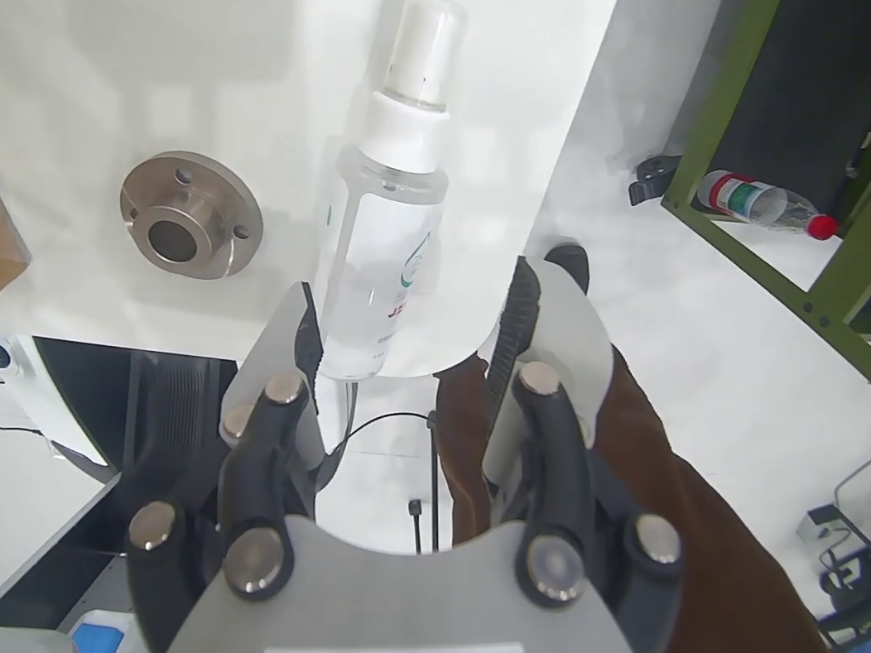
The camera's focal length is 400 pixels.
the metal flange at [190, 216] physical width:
4.8 cm
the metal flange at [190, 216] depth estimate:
14.7 cm
